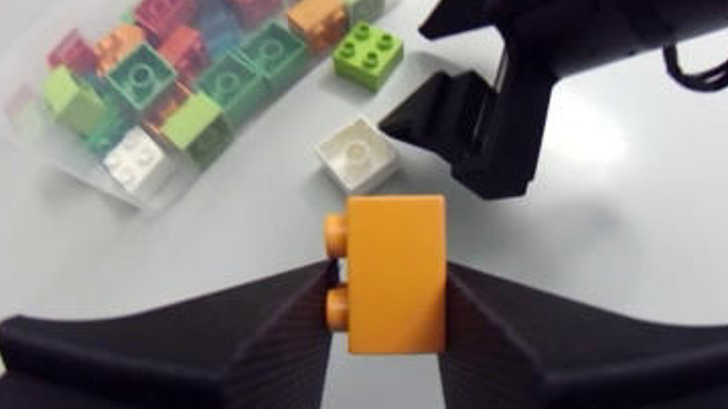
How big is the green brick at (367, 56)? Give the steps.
True size ≈ 3.6 cm
Edge pixels: (341, 43), (393, 69)
Size in the image = √((393 - 341)² + (69 - 43)²) = 58 px
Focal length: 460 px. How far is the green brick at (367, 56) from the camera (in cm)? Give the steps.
Depth = focal length · true size / size in the image = 460 · 3.6 / 58 = 28.6 cm
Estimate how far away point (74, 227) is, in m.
0.242
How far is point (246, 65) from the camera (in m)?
0.230
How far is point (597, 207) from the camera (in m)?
0.236
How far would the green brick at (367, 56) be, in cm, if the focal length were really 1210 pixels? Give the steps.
Depth = focal length · true size / size in the image = 1210 · 3.6 / 58 = 75.1 cm
